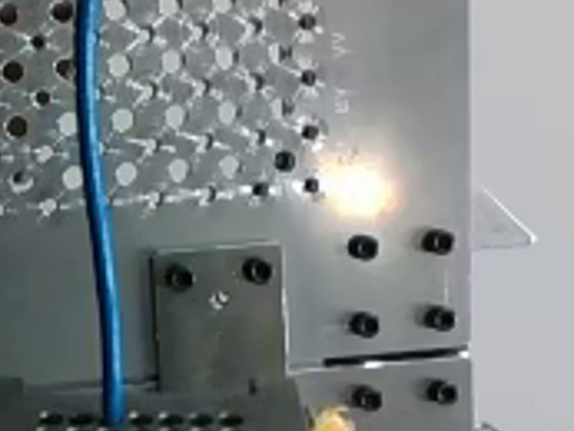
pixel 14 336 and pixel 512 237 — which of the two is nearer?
pixel 14 336

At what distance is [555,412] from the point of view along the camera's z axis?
1.483ft

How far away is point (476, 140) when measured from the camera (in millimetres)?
415

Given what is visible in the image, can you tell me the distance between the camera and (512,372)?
0.45 m

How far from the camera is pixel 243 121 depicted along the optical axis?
38.3 cm

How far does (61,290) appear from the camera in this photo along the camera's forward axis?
1.217ft

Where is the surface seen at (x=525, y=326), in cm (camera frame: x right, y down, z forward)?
(9.9, 4.8, 44.1)

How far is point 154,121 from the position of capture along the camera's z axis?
375 millimetres

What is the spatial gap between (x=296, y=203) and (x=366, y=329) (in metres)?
0.06

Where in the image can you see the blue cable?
[84, 87]

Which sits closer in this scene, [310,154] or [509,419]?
[310,154]

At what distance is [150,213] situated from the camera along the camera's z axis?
0.38m

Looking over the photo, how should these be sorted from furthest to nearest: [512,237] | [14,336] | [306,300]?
[512,237] > [306,300] > [14,336]

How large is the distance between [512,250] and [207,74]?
14.9 centimetres

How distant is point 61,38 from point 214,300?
0.11 metres

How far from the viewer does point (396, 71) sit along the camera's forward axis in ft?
1.30

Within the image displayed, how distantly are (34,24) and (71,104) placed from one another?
0.03 m

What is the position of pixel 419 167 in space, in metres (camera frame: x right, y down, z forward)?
(0.050, -0.018, 0.400)
